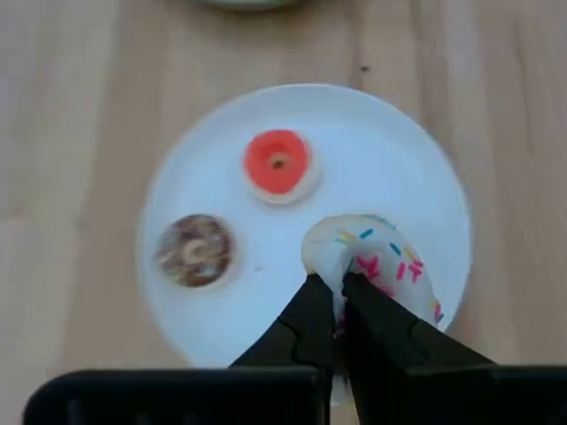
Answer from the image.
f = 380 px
Taking depth into account, what's the distance between pixel (312, 43) and pixel (377, 123)? 9.2 cm
Tell me how far it is between pixel (373, 279) and pixel (45, 353). 24.4 cm
How much distance separates the camera from pixel (377, 123)? 25.3 cm
Would pixel (45, 353) be more than 10 cm from the camera in this shot? Reply YES or NO. YES
Given pixel (532, 24) and pixel (373, 279), return the one closer to the camera. pixel (373, 279)
Compute the depth of pixel (236, 118) in camera coordinates. 26.0 cm
